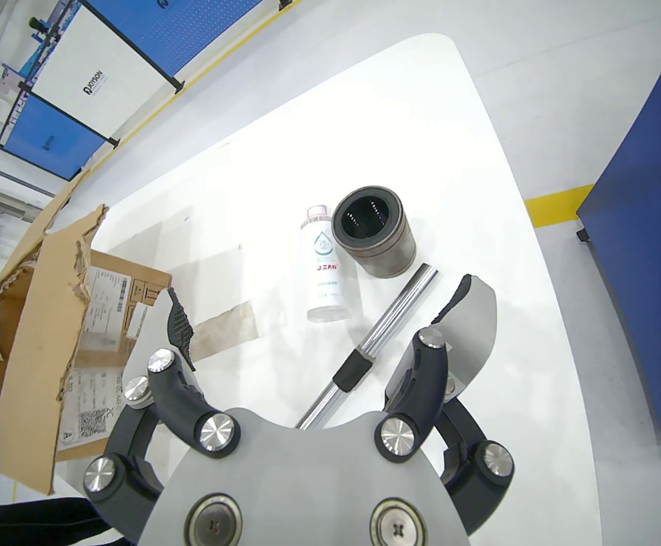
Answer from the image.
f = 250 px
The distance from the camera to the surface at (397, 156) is 260 mm.
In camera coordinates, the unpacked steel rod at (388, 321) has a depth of 205 mm.
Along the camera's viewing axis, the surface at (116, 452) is 68 mm out.
